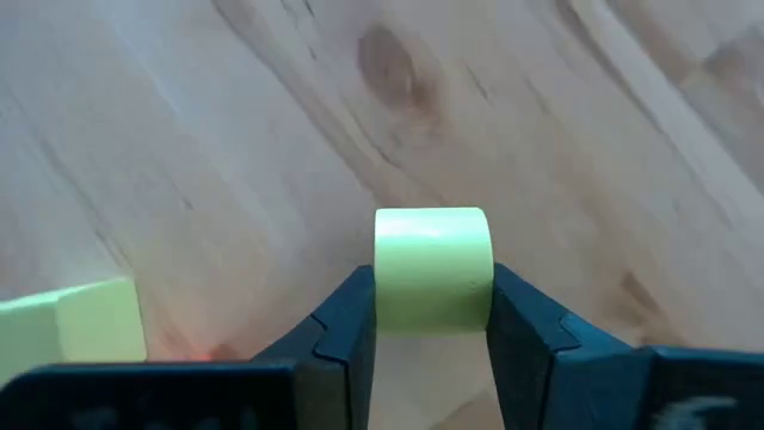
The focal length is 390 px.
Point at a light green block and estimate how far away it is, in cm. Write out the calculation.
Location: (433, 252)
Endpoints: (433, 209), (433, 331)
Size in pixels = 331 - 209 = 122 px
Actual size ≈ 3.1 cm
Depth = focal length × actual size / size in pixels = 390 × 3.1 / 122 = 9.9 cm
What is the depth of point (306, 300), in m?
0.13
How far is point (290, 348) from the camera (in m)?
0.06
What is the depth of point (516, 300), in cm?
8.2
